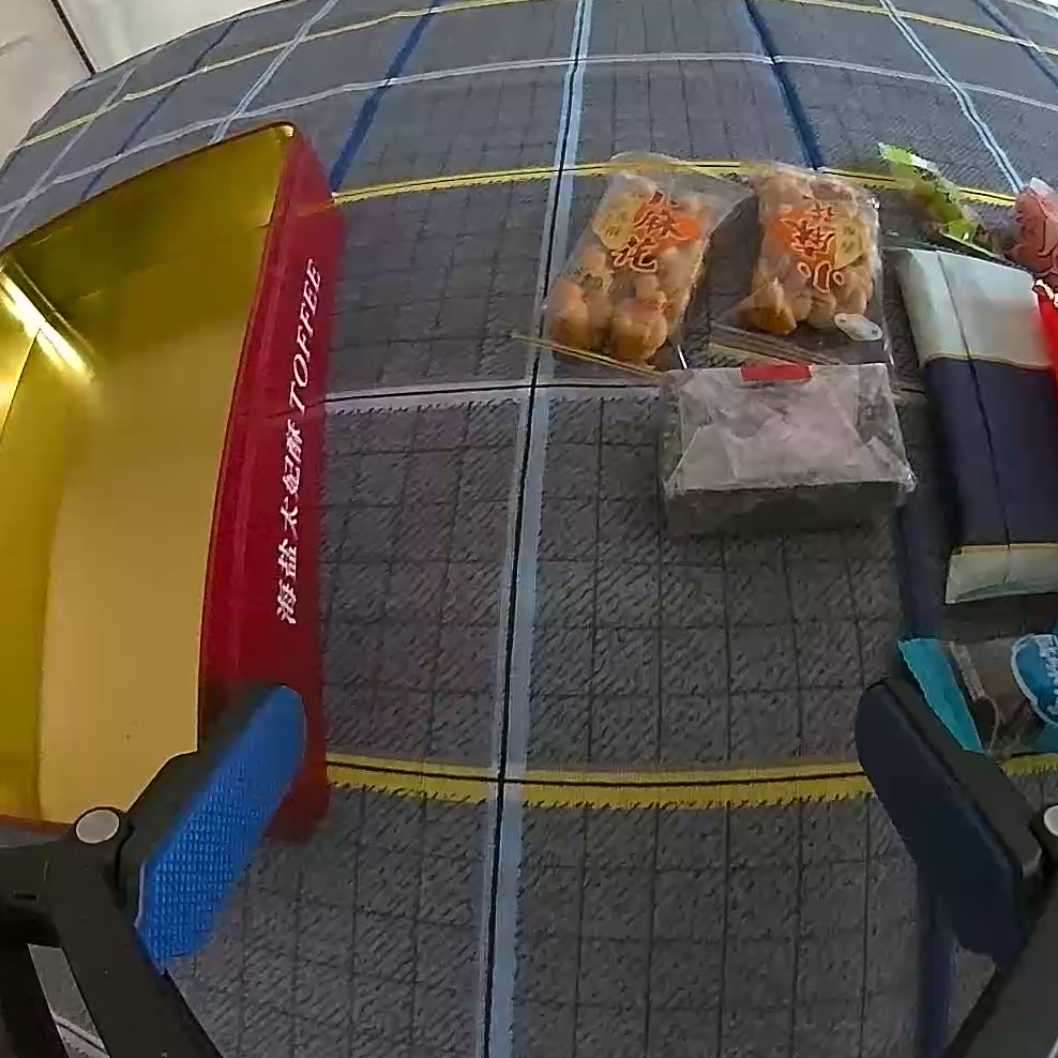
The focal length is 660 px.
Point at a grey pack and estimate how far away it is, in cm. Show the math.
Location: (776, 450)
Opposite edges: (778, 362), (788, 526)
Size in the image = √((788 − 778)² + (526 − 362)²) = 164 px
Actual size ≈ 4.0 cm
Depth = focal length × actual size ÷ size in the image = 660 × 4.0 ÷ 164 = 16.1 cm
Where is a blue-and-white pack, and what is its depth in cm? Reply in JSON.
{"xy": [991, 428], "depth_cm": 15.5}
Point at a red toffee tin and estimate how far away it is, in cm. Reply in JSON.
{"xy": [268, 450], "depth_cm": 14.8}
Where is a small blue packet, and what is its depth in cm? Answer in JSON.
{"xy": [1039, 696], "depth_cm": 11.4}
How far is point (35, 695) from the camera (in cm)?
15.7
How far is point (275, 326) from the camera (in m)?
0.161
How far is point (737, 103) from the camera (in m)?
0.258
